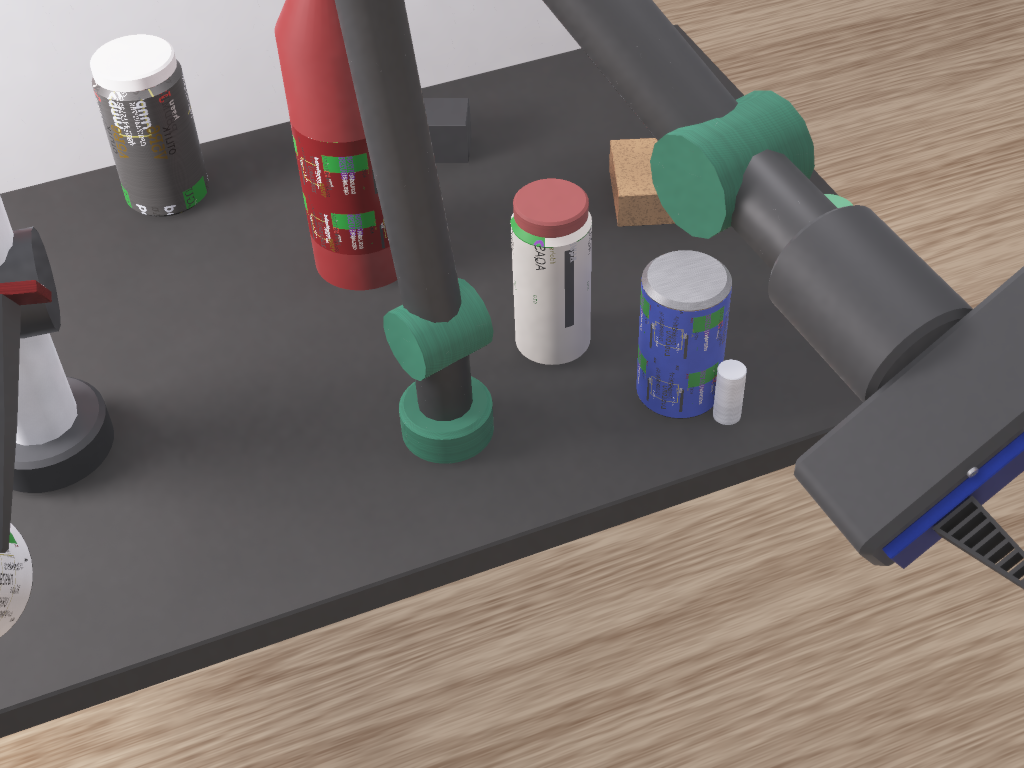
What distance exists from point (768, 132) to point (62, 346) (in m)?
0.71

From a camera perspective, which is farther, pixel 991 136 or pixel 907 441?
pixel 991 136

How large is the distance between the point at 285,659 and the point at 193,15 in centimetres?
80.3

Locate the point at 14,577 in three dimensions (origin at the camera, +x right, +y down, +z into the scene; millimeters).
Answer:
(-241, 94, 660)

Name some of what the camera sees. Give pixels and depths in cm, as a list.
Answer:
- can (682, 332): 99.1 cm

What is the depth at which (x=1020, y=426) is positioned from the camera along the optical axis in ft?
1.80

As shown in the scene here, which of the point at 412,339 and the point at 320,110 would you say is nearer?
the point at 412,339

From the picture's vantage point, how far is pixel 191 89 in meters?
1.58

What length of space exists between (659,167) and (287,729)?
3.924ft

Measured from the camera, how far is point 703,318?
98.2cm

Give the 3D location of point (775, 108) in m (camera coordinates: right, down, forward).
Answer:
(0.127, -0.133, 0.656)

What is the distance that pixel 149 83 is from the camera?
1.16 m

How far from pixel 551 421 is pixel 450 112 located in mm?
373

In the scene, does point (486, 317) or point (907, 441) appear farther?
point (486, 317)

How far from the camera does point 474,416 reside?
102.3 centimetres

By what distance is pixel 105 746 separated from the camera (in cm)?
167.3

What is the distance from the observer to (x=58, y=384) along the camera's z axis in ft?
3.29

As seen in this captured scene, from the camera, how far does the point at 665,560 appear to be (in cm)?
184.4
